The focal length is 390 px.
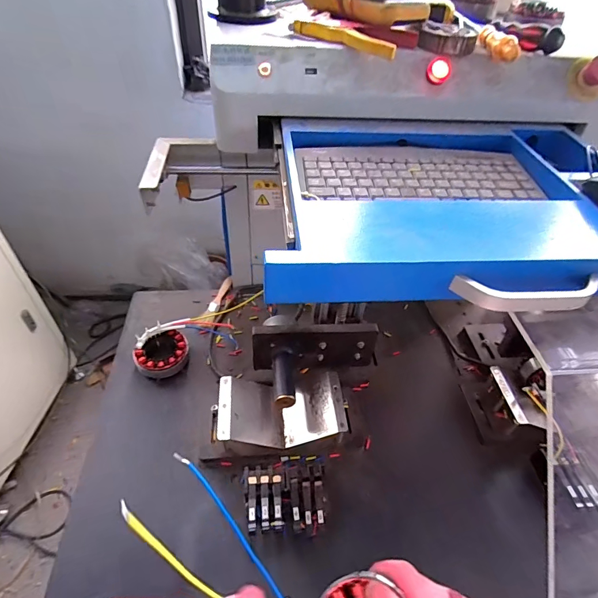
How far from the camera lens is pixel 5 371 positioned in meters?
1.146

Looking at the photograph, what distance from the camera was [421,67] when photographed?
523mm

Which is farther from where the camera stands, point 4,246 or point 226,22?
point 4,246

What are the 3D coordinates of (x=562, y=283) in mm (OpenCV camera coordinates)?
(244, -14, 362)

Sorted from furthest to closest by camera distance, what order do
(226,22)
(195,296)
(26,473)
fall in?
(26,473)
(195,296)
(226,22)

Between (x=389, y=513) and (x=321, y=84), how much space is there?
58.2cm

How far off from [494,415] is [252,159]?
56.5 cm

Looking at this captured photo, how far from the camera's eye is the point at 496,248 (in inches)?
14.22

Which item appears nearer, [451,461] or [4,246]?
[451,461]

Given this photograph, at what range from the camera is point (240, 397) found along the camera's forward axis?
0.578m

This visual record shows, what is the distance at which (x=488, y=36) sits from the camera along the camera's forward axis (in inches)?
21.26

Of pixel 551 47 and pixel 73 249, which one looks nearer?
pixel 551 47

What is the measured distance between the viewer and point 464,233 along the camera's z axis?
1.208 feet

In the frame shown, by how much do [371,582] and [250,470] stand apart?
9.78 inches

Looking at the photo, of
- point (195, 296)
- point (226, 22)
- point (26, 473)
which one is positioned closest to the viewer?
point (226, 22)

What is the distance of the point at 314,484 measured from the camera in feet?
1.716

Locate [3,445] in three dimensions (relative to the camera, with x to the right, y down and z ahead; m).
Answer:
(-0.879, 0.434, 1.160)

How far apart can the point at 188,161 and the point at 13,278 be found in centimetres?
87.3

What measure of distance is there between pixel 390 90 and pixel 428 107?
5.8cm

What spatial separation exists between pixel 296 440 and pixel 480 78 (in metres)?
0.567

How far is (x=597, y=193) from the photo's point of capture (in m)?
0.417

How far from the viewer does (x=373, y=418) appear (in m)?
0.618

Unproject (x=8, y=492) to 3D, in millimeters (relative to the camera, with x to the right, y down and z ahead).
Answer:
(-915, 608, 1229)
